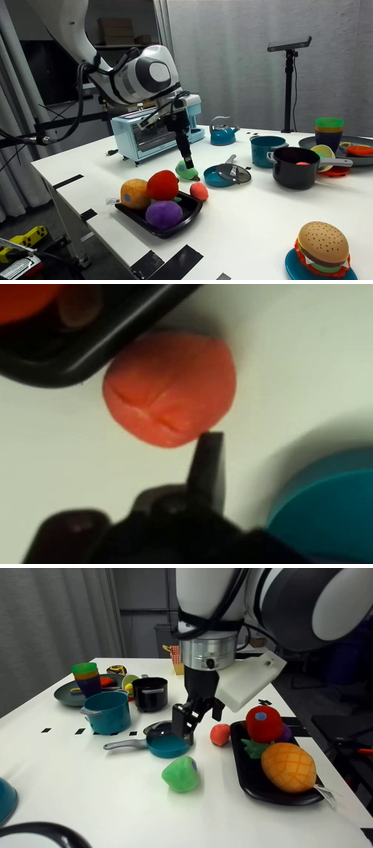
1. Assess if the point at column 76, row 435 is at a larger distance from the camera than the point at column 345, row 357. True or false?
True
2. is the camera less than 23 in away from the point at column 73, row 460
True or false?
True
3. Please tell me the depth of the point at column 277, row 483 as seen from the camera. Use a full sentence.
The distance between the lens and the point at column 277, row 483 is 10.5 in.
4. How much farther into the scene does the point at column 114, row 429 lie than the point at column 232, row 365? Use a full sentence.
From the viewpoint, the point at column 114, row 429 is farther than the point at column 232, row 365 by approximately 2.1 in.
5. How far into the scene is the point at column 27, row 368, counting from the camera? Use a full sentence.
From the viewpoint of this photo, the point at column 27, row 368 is 9.3 in away.
